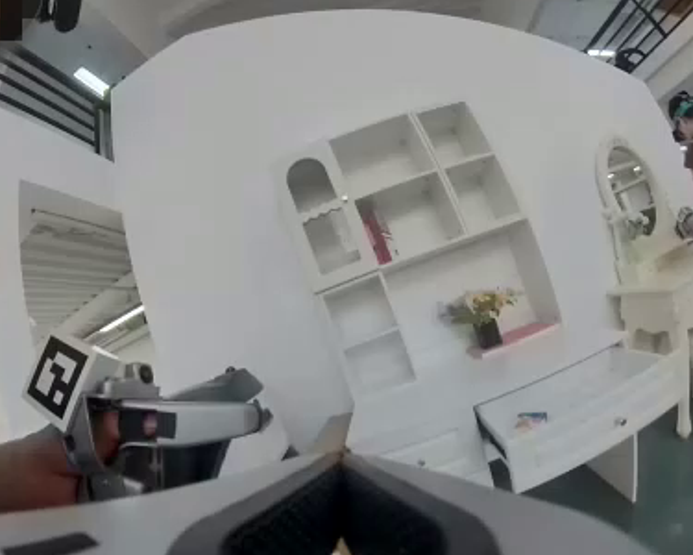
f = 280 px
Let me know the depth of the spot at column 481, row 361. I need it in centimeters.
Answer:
105.7 centimeters
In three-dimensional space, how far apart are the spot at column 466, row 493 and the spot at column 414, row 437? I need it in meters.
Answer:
0.779 meters
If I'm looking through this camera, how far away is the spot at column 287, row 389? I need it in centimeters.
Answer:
138.0 centimeters
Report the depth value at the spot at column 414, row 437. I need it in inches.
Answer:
28.2 inches
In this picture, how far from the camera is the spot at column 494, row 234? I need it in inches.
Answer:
50.7 inches
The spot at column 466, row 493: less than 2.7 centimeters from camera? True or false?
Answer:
false
